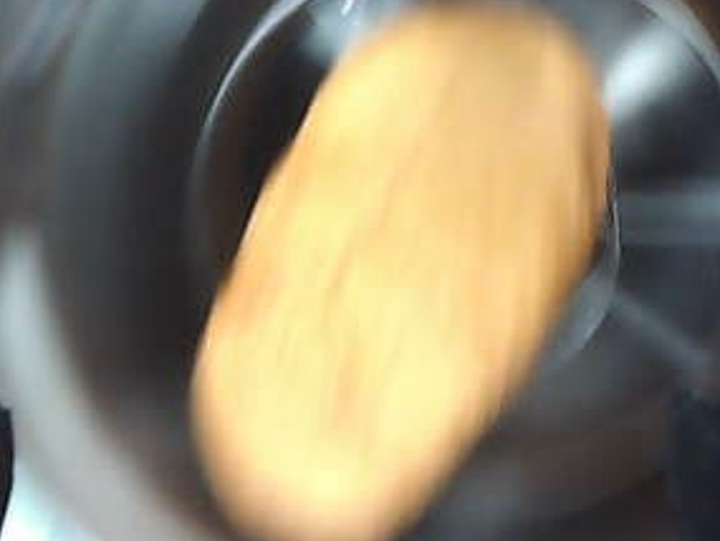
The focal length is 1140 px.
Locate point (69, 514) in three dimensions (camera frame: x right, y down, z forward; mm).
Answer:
(-49, 40, 194)

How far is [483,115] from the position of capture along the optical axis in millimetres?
176

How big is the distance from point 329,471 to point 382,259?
1.39 inches

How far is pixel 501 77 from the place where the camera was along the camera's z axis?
176 millimetres

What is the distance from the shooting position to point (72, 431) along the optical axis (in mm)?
196

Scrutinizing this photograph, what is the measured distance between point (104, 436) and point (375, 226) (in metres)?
0.061

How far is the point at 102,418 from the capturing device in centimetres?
19.7

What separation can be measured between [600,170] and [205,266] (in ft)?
0.238

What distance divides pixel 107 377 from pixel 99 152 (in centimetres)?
4.0

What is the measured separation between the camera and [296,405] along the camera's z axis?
18.2 centimetres

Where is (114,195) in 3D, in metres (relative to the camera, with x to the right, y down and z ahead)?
(-0.043, -0.013, 0.196)

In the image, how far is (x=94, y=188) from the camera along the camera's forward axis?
194 mm

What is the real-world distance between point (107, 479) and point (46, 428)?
0.013m

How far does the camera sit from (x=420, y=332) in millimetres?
175

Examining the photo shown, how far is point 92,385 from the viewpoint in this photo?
0.653ft

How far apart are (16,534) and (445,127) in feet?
0.580

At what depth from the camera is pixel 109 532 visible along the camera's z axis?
19.5 cm

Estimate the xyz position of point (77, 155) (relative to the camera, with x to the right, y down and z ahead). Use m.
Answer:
(-0.048, -0.019, 0.190)
